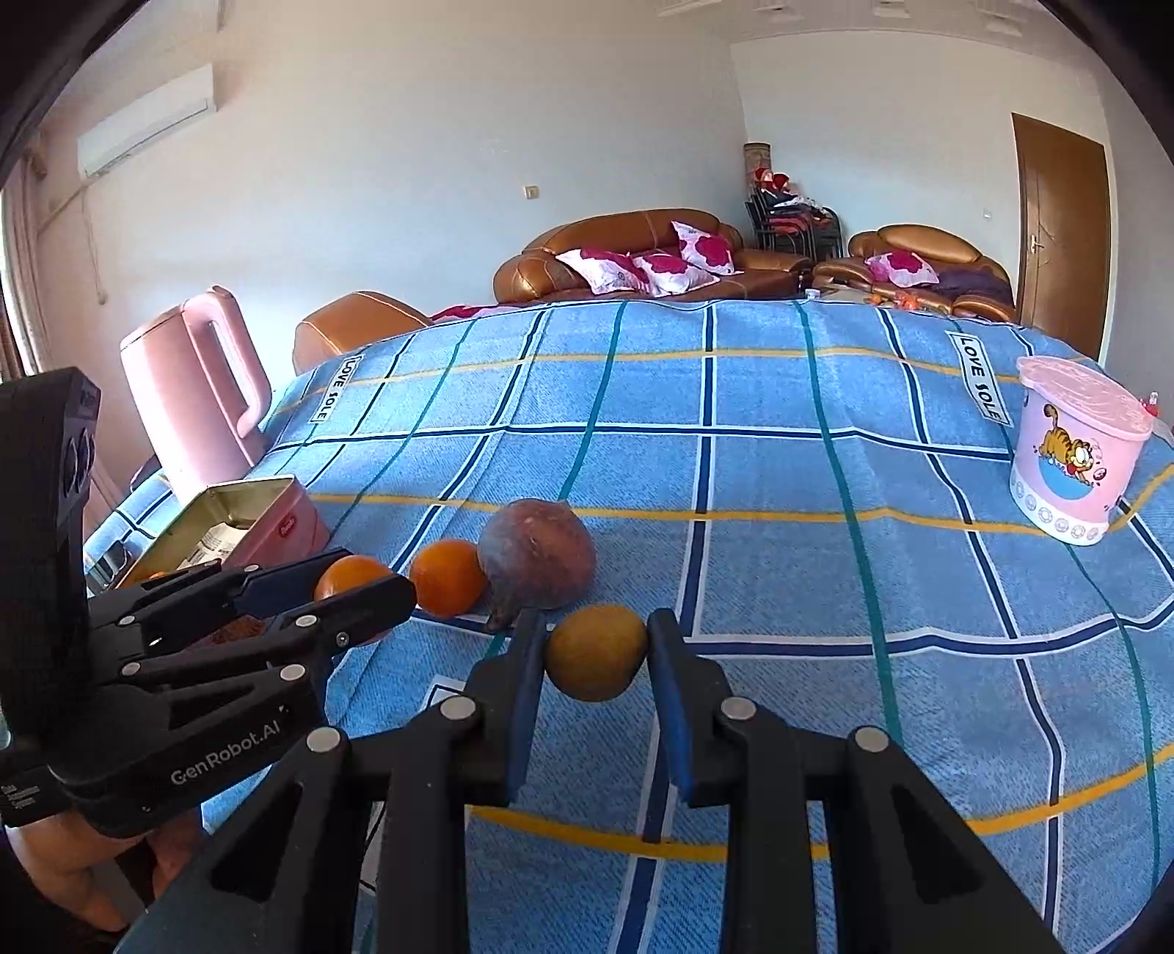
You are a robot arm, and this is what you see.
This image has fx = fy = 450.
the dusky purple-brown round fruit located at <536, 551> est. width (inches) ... 2
